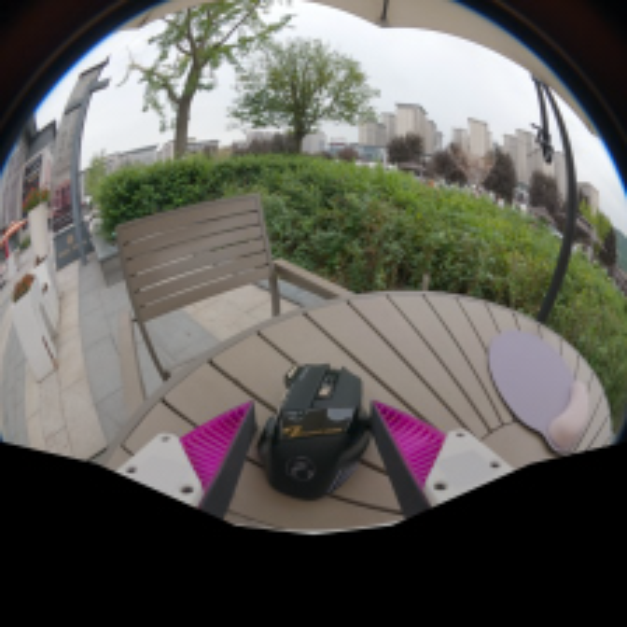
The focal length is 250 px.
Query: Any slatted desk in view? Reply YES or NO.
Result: YES.
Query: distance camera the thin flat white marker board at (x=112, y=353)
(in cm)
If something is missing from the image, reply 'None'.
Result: None
